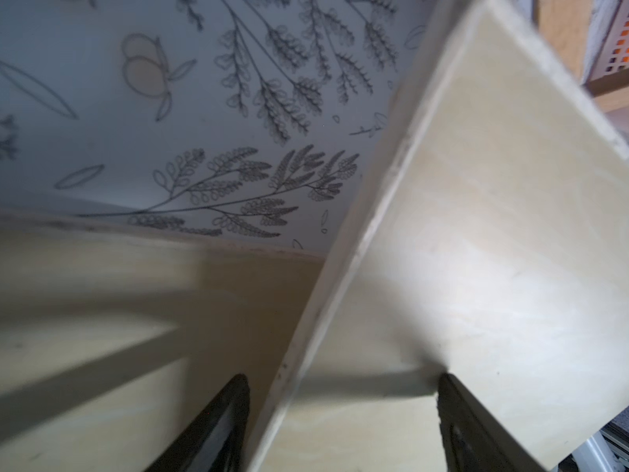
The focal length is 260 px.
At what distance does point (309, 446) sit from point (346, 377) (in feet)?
0.100

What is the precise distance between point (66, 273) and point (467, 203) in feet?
0.340

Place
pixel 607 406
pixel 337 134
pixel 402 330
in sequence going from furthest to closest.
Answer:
pixel 607 406, pixel 337 134, pixel 402 330

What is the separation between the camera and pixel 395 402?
0.093 metres

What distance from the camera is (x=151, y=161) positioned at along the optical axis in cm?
8.3

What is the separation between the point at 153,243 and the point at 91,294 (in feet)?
0.066

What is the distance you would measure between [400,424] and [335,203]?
93 millimetres

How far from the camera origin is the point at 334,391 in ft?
0.269

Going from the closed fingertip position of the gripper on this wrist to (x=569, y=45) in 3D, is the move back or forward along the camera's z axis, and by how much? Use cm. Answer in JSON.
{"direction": "forward", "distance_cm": 2.3}

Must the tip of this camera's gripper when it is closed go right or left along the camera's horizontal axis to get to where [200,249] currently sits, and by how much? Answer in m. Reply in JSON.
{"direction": "left", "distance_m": 0.050}

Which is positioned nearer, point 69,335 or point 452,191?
point 452,191

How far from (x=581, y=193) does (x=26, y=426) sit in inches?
6.40

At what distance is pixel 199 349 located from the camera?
110mm

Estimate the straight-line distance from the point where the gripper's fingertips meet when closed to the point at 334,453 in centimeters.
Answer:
2.4

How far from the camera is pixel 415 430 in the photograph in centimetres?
10.6

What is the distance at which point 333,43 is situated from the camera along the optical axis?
10.4 cm

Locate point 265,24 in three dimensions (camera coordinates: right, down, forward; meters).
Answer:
(-0.016, -0.064, 0.088)

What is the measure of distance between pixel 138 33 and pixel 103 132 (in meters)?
0.025

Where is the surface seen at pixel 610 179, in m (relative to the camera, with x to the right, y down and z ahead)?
(0.076, -0.013, 0.060)

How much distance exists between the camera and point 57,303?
79 mm

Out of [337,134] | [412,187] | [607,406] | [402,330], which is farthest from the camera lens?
[607,406]

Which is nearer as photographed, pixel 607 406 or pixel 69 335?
pixel 69 335

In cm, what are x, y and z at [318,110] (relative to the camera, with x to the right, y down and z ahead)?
(0.2, -4.9, 11.0)

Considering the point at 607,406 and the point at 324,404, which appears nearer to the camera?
the point at 324,404

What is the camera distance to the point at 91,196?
78 millimetres

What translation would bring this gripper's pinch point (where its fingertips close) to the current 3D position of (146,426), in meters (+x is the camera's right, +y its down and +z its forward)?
(-0.073, 0.017, 0.013)

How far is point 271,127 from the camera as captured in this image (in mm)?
101
